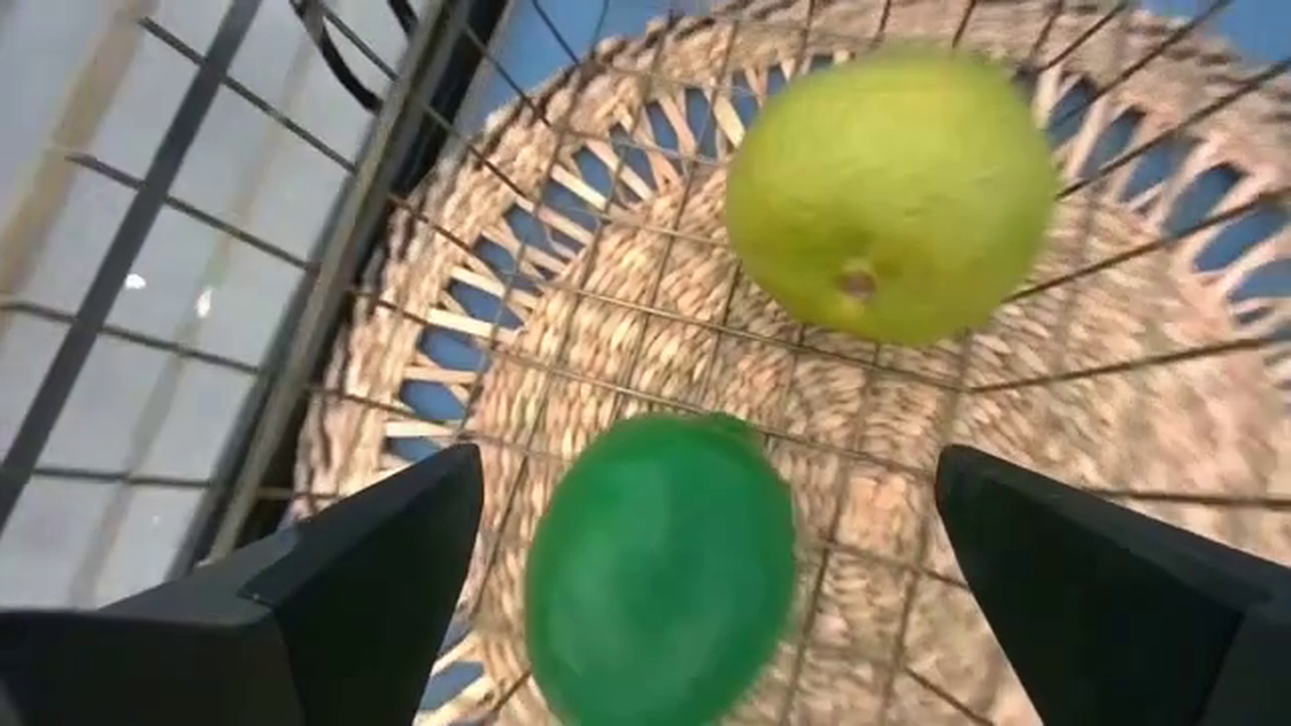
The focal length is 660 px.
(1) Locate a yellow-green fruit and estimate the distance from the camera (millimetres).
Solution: (888, 192), 150 millimetres
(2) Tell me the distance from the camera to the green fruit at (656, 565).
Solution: About 151 millimetres
